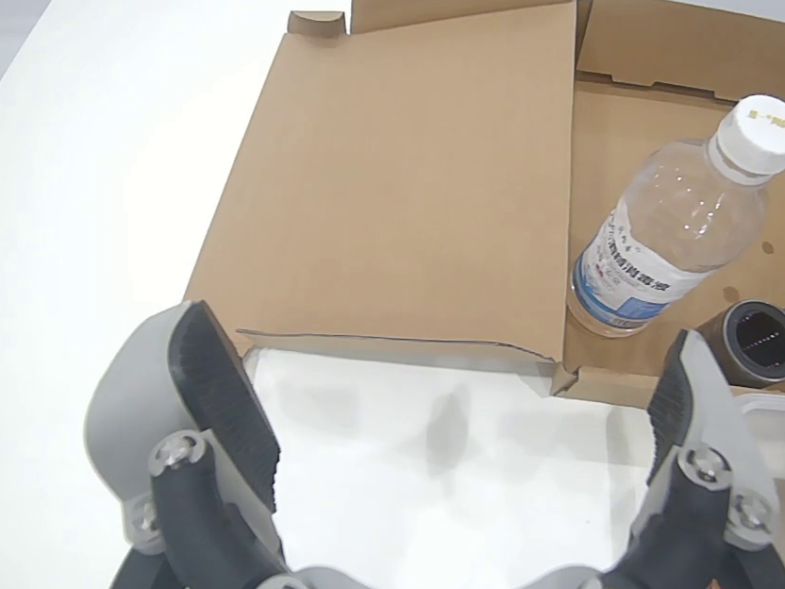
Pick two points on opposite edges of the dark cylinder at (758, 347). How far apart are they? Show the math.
Physical size ≈ 4.9 cm
Edge pixels: (734, 305), (779, 382)
Apparent size = √((779 − 734)² + (382 − 305)²) = 89 px
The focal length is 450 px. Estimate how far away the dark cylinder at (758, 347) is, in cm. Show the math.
Depth = focal length × physical size / apparent size = 450 × 4.9 / 89 = 24.8 cm
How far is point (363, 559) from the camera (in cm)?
27.6
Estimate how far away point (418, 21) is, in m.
0.40
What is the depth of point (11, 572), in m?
0.27
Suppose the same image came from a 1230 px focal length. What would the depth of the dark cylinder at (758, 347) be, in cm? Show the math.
Depth = focal length × physical size / apparent size = 1230 × 4.9 / 89 = 67.7 cm
